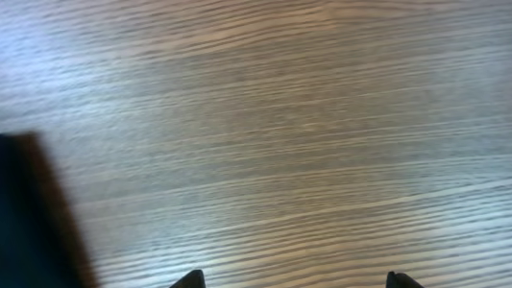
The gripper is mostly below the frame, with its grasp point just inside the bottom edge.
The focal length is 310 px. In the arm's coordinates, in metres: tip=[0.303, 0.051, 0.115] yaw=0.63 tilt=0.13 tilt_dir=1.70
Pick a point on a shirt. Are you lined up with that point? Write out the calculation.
Shirt: at (33, 230)
Going straight down, the gripper lands at: (292, 165)
Error right in the picture: about -0.185 m
Error up in the picture: about -0.047 m
Picture right, in the arm's axes = (cos(yaw), sin(yaw)) = (cos(0.63), sin(0.63)) = (0.808, 0.589)
Picture up, in the arm's axes = (-sin(yaw), cos(yaw)) = (-0.589, 0.808)
Move = error right * picture right + error up * picture up = -0.185 * (0.808, 0.589) + (-0.047) * (-0.589, 0.808) = (-0.122, -0.147) m
New position = tip + move = (0.303, 0.051) + (-0.122, -0.147) = (0.181, -0.096) m
Distance to move = sqrt((-0.122)^2 + (-0.147)^2) = 0.191 m
Lined up (within 0.02 m)? 0.191 >= 0.02, so no
